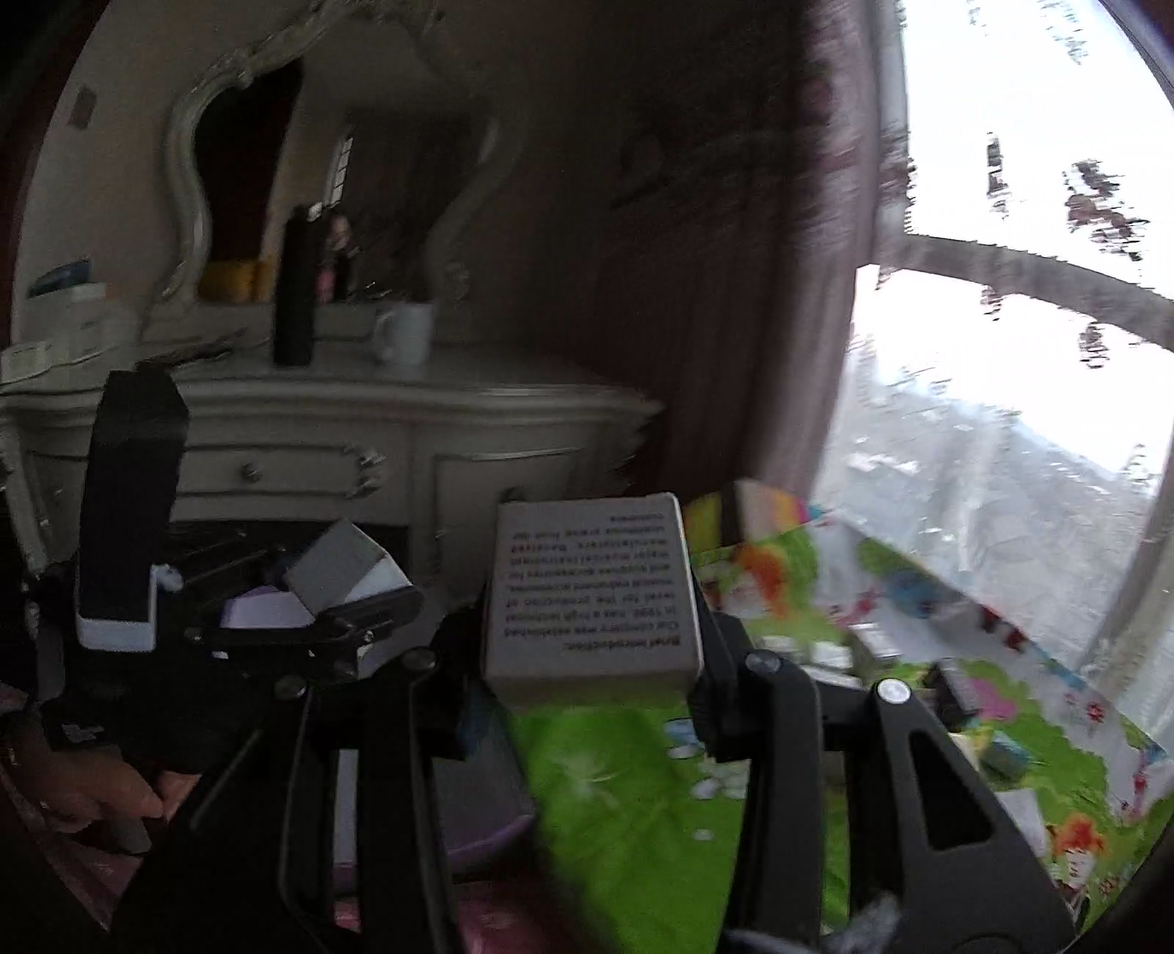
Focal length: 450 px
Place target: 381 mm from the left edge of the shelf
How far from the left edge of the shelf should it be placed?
381 mm
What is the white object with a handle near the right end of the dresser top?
Mug
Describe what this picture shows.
A black gripper holds a small box with printed text in a dim bedroom, with a colourful green patterned sheet, an ornate white dresser and a bright window behind it.
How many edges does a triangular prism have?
A triangular prism has nine edges.
Before I do anything, I need to know how wide the printed box located at (591, 595) is. (in millimeters) A rough figure will do.
41
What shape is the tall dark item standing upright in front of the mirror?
Cylinder
